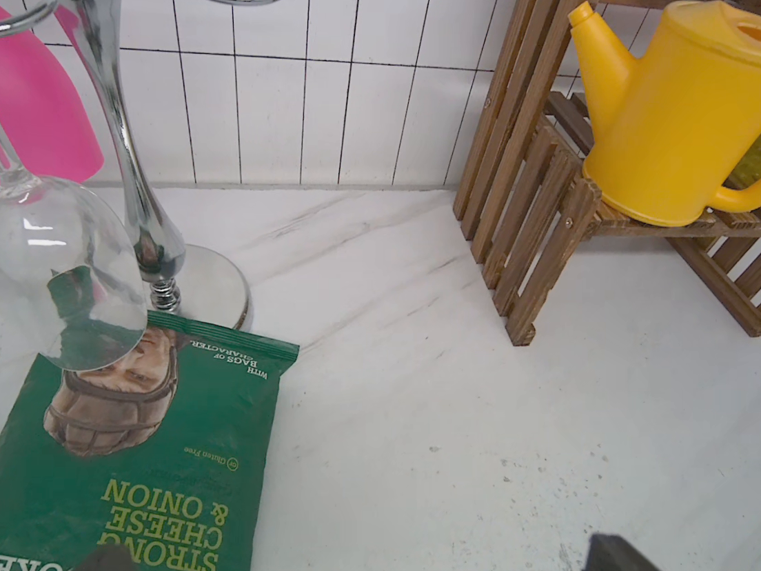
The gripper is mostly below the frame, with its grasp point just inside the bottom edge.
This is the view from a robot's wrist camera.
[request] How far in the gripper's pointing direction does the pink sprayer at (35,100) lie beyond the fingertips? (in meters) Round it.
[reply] 0.28 meters
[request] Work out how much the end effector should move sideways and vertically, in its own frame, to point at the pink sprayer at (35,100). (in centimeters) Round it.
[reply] left: 21 centimeters; up: 6 centimeters
